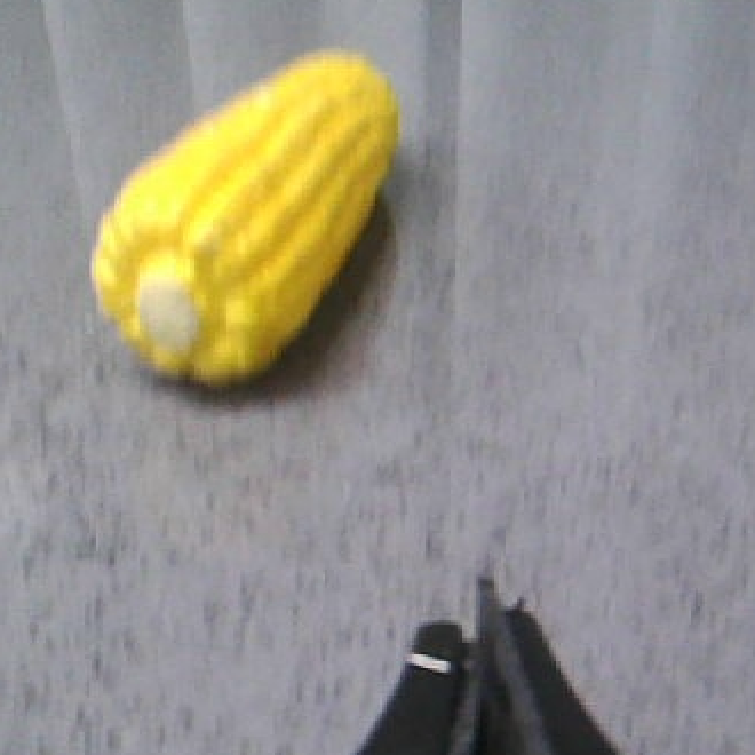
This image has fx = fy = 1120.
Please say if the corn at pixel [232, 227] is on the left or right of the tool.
left
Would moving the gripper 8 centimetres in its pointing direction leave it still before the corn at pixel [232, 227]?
yep
